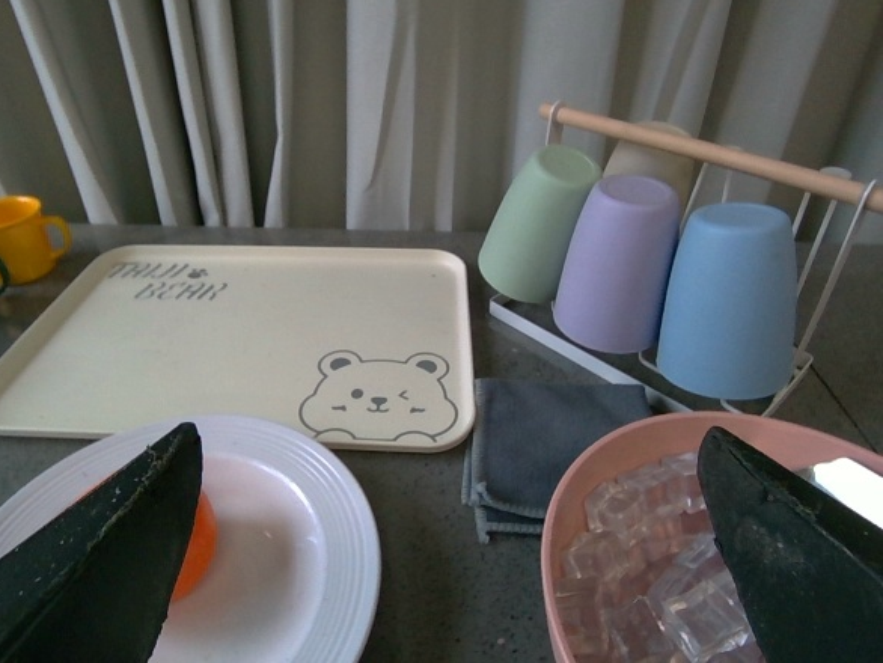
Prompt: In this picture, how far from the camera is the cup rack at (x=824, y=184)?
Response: 37.0 cm.

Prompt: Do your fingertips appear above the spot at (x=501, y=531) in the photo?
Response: Yes.

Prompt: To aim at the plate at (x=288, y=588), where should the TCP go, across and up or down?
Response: 6.9 cm left and 22.0 cm down.

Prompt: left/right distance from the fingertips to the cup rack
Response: 25.5 cm right.

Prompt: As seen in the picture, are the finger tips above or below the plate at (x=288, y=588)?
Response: Above.

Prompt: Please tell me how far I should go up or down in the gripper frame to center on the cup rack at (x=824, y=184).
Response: 4.9 cm down.

